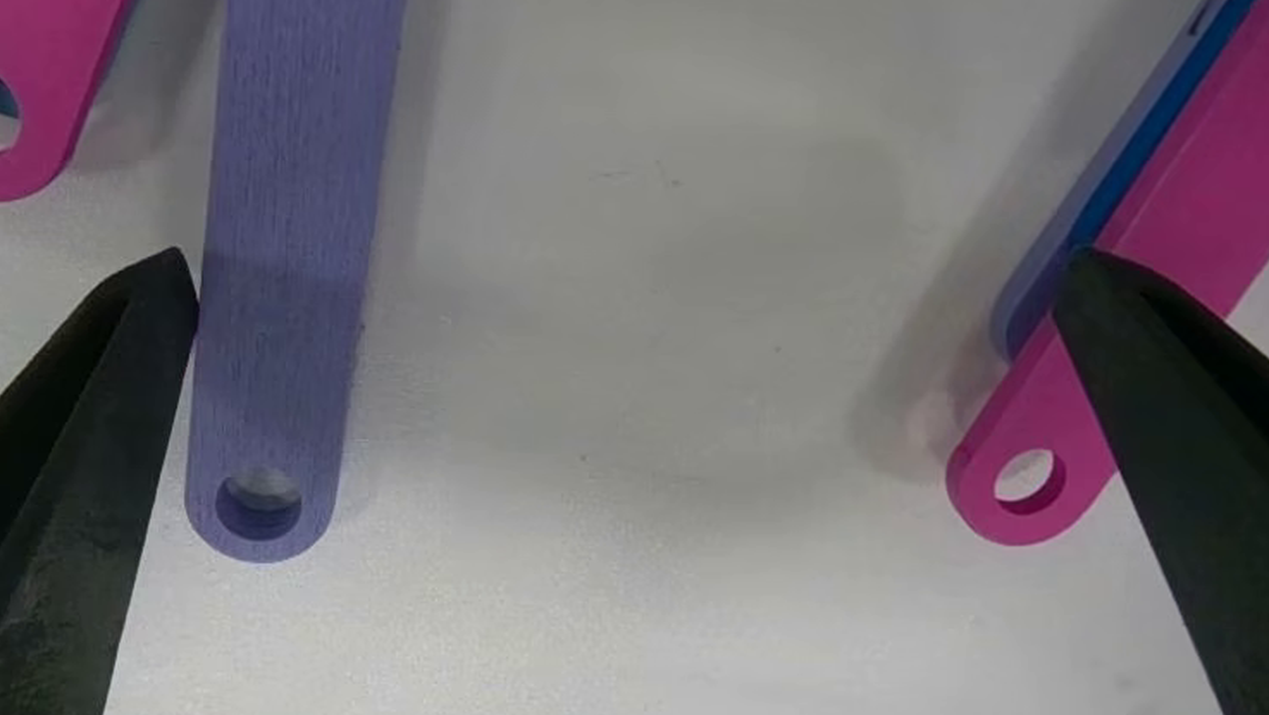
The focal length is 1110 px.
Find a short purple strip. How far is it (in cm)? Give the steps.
Location: (295, 185)
Edge pixels: (211, 165), (378, 185)
Apparent size = sqrt((378 - 211)^2 + (185 - 165)^2) = 168 px
Actual size: about 1.8 cm
Distance = focal length * actual size / apparent size = 1110 * 1.8 / 168 = 11.9 cm
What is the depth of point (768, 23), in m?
0.126
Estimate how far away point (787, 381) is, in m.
0.143
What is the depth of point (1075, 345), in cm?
12.2
